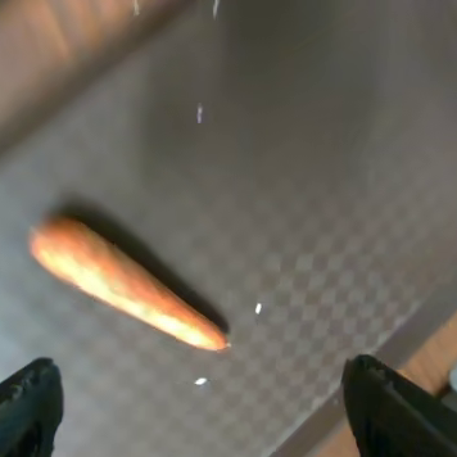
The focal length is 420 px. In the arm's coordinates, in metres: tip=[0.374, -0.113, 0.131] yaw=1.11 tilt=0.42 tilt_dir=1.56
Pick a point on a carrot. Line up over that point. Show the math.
Carrot: at (72, 250)
Going straight down, the gripper lands at: (100, 231)
Error right in the picture ≈ -0.015 m
Error up in the picture ≈ -0.006 m
Picture right, in the arm's axes = (cos(yaw), sin(yaw)) = (cos(1.11), sin(1.11)) = (0.445, 0.896)
Picture up, in the arm's axes = (-sin(yaw), cos(yaw)) = (-0.896, 0.445)
Move = error right × picture right + error up × picture up = -0.015 × (0.445, 0.896) + (-0.006) × (-0.896, 0.445) = (-0.001, -0.016) m
Target = tip + move = (0.374, -0.113) + (-0.001, -0.016) = (0.373, -0.129) m
Length of the move = √((-0.001)² + (-0.016)²) = 0.016 m
Lined up before the move (within 0.02 m)? 0.016 < 0.02, so yes
